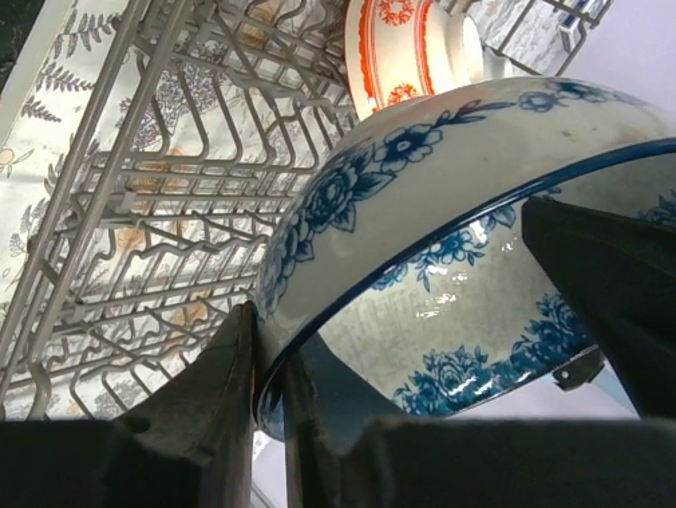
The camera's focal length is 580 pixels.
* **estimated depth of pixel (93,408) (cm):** 46.3
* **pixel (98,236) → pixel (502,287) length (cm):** 24.5
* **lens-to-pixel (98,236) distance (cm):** 33.5
